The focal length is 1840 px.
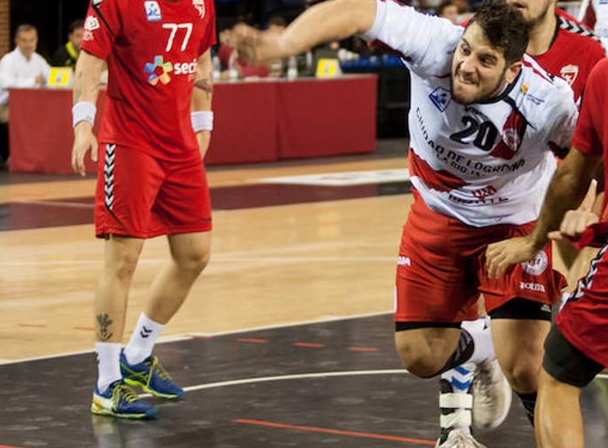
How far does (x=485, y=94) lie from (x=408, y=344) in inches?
45.4

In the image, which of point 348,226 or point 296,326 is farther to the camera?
point 348,226

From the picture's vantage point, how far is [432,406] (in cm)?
839

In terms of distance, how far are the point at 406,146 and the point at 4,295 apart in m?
12.2

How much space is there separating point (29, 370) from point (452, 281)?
10.1 ft

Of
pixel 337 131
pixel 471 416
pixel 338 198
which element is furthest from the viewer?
pixel 337 131

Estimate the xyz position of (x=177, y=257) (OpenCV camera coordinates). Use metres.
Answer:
(-0.58, 0.15, 8.55)

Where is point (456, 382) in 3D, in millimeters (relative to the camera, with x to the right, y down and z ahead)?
(605, 630, 7326)

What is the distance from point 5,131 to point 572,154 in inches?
598

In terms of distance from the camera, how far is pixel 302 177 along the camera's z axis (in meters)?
19.5

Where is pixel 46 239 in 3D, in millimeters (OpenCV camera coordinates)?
(-2014, 123, 14512)

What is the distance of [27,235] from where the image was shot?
14769mm

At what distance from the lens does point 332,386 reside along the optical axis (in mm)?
8861

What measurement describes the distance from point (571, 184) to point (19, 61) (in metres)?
14.6

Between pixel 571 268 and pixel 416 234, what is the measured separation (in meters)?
1.94

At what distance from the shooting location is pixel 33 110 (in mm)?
19613

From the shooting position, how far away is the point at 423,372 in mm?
7170

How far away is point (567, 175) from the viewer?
19.3 ft

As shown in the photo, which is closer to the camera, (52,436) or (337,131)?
(52,436)

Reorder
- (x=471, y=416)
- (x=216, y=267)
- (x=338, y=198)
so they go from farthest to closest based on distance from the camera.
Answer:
(x=338, y=198) → (x=216, y=267) → (x=471, y=416)

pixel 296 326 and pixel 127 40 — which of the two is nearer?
pixel 127 40

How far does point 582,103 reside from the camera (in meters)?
5.84

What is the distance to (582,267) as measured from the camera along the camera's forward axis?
926 centimetres
